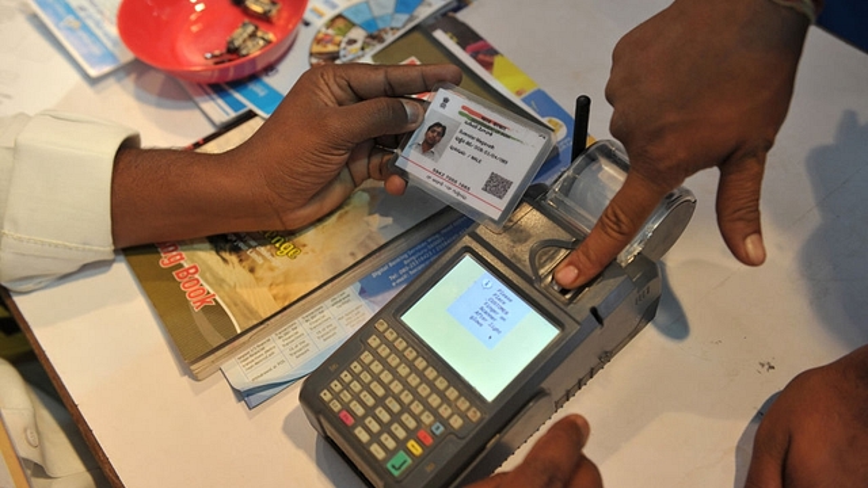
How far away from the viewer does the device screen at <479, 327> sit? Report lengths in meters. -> 0.798 m
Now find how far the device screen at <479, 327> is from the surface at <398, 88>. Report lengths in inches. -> 9.6 in
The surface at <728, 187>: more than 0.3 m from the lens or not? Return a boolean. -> True
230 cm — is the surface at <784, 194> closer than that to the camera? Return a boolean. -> True
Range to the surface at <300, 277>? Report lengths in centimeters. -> 91.1 cm
